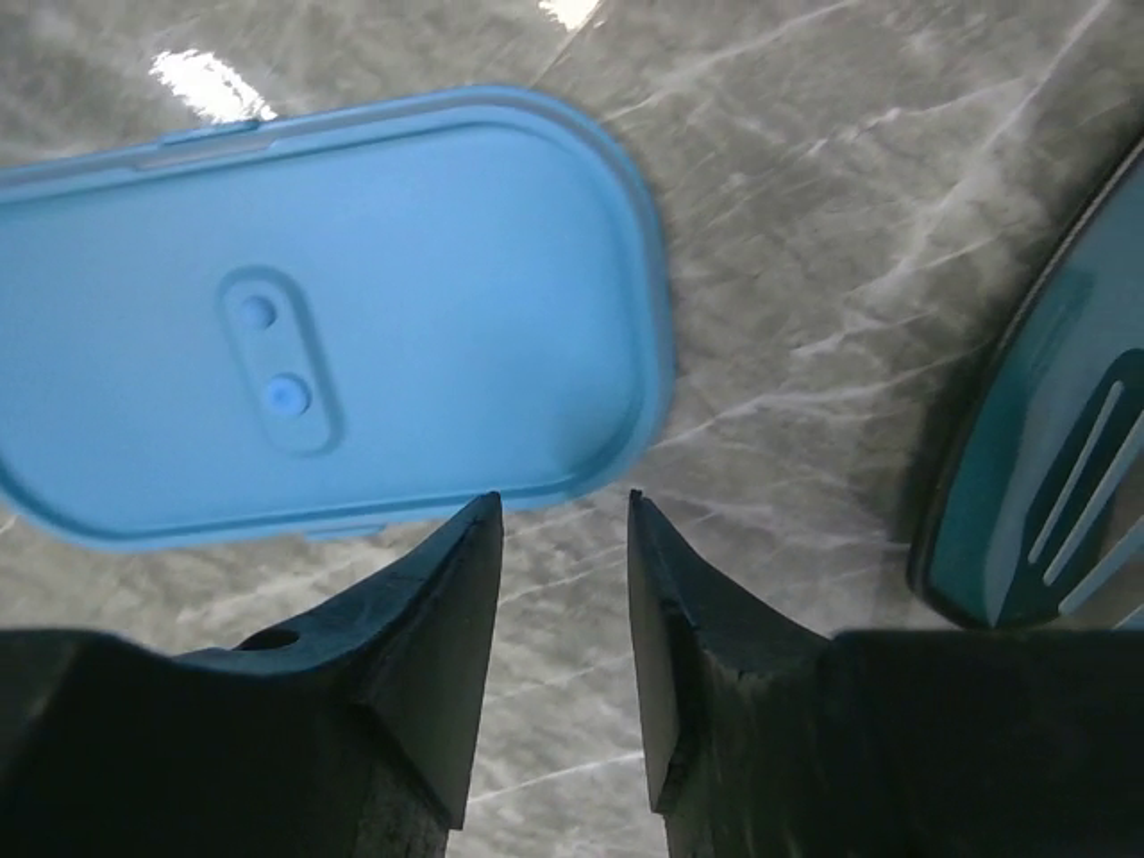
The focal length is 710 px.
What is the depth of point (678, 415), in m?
0.182
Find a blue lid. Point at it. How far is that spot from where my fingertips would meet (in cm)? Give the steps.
Where the fingertips would meet: pixel (559, 512), depth ~ 14.9 cm
Blue lid: pixel (354, 320), depth ~ 16.8 cm
Forward = object depth - fingertip depth = 16.8 - 14.9 = 1.9 cm
Right of the fingertips ~ -5.0 cm
Down from the fingertips ~ -4.3 cm
Total distance = sqrt(forward**2 + right**2 + down**2) = sqrt(1.9**2 + (-5.0)**2 + (-4.3)**2) = 6.9 cm
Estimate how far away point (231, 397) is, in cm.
17.7
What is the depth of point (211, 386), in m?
0.176
